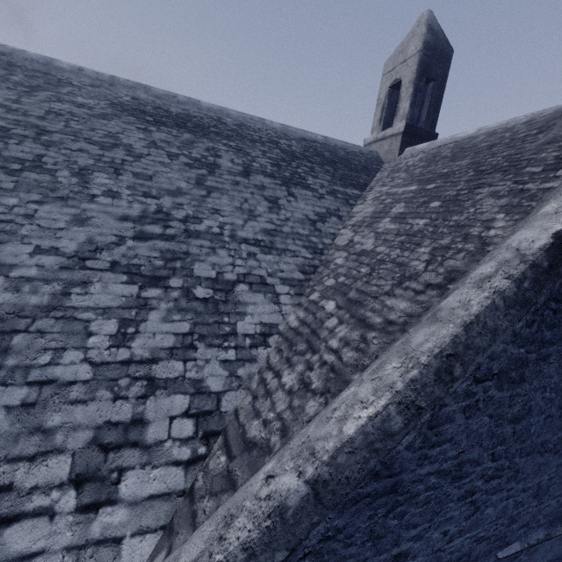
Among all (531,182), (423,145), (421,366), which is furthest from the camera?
(423,145)

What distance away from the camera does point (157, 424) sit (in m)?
3.02

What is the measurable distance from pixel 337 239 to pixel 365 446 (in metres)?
4.20

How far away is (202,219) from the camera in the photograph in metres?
4.84

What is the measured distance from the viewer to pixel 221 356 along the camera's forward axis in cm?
365

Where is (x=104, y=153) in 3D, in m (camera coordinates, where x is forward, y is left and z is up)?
(4.99, 3.14, 2.27)

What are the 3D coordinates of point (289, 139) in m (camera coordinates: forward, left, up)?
(7.54, -0.22, 3.81)

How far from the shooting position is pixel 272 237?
17.0 feet

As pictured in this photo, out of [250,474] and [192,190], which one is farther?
[192,190]

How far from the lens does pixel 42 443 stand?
2643mm

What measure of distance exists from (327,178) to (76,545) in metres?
7.20

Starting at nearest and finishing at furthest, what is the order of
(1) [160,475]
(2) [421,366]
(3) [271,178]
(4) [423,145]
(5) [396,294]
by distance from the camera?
(2) [421,366] < (1) [160,475] < (5) [396,294] < (3) [271,178] < (4) [423,145]

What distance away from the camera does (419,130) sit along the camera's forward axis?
823 cm

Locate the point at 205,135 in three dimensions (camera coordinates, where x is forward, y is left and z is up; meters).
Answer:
(6.39, 1.71, 3.30)

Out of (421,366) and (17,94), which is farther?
(17,94)

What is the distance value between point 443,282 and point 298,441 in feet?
7.34

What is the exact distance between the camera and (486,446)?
2.68m

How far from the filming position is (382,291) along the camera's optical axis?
356cm

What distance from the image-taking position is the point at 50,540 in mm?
2336

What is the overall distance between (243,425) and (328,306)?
1.87m

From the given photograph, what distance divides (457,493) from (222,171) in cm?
599

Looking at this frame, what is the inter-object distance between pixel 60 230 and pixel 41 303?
3.73 feet
